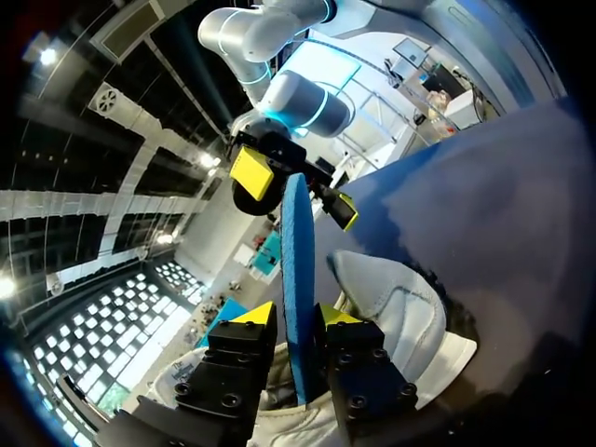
Q1. Which is closer to the camera if you compare the point at column 365, row 66 and the insole at column 298, row 278?
A1. The insole at column 298, row 278

Q2. is the point at column 188, row 314 nearer to camera compared to the point at column 149, row 329
A2. No

Q3. Which lies at the greater depth: the point at column 173, row 105 or the point at column 184, row 195?
A3. The point at column 184, row 195

Q4. How far does the camera sit from the point at column 387, row 116 (m)?
A4. 2.64 meters

Q5. So how far away from us is the point at column 365, row 167 in this picture (m)?
A5. 3.28 meters

